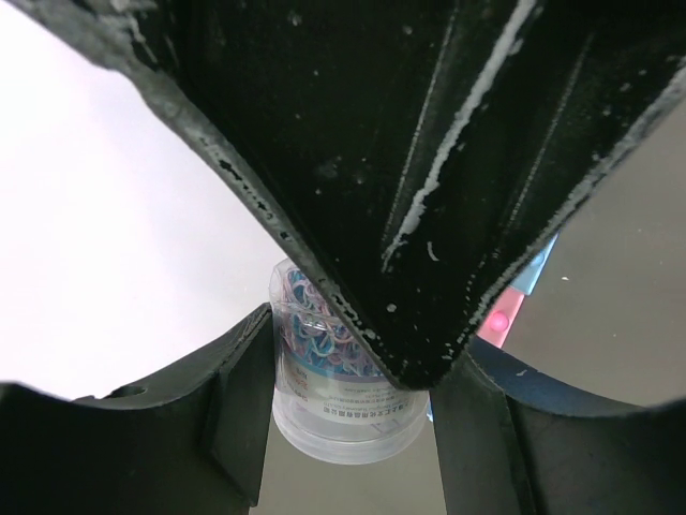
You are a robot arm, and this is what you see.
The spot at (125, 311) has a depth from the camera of 0.549 meters.
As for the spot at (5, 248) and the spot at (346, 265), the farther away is the spot at (5, 248).
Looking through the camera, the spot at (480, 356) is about 0.094 meters away.
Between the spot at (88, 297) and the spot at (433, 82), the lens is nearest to the spot at (433, 82).
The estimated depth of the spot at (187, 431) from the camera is 0.067 meters.
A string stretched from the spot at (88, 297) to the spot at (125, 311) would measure 0.049 meters.
